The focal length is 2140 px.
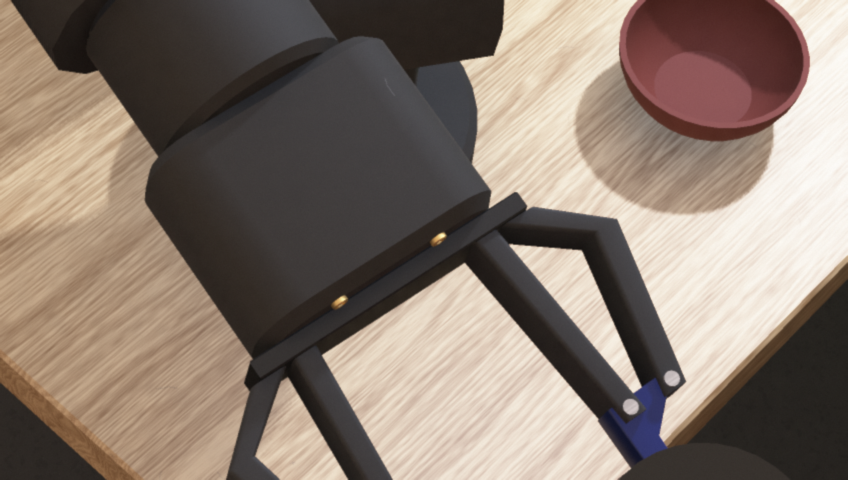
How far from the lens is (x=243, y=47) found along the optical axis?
1.948 ft

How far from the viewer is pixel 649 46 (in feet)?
3.295

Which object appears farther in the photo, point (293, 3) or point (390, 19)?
point (390, 19)

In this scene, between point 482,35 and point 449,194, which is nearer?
point 449,194

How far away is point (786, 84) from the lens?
989mm

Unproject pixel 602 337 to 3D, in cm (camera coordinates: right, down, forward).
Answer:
(7.7, 4.2, 92.7)

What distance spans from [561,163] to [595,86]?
0.160 ft

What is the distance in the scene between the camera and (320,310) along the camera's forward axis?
587mm

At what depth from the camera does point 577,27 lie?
3.353 ft

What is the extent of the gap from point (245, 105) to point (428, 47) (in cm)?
24.6

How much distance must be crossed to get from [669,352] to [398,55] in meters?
0.265

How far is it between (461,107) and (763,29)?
0.159m

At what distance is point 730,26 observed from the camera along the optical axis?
1.011m

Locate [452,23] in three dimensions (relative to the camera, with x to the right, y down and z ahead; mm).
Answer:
(11, -84, 829)

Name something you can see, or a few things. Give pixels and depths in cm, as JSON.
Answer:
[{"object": "bowl", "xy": [713, 64], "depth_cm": 101.0}]

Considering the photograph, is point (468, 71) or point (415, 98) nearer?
point (415, 98)

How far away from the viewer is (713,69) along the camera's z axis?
1.009 metres

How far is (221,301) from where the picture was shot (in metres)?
0.600
